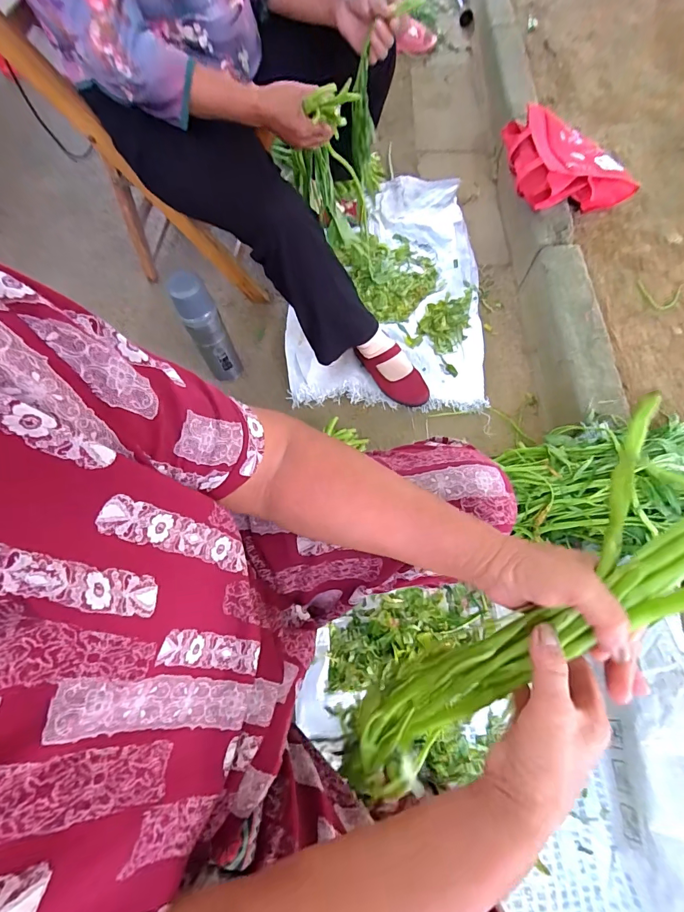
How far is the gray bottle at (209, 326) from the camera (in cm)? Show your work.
Edges: (178, 271), (232, 381)
True size ≈ 26.5 cm
Apparent size = √((232 − 178)² + (381 − 271)²) = 123 px
Focal length ≈ 400 px
Depth = focal length × true size / apparent size = 400 × 26.5 / 123 = 86.2 cm
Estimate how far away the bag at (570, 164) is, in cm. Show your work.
Edges: (509, 122), (610, 209)
True size ≈ 34.2 cm
Apparent size = √((610 − 509)² + (209 − 122)²) = 133 px
Depth = focal length × true size / apparent size = 400 × 34.2 / 133 = 102.9 cm
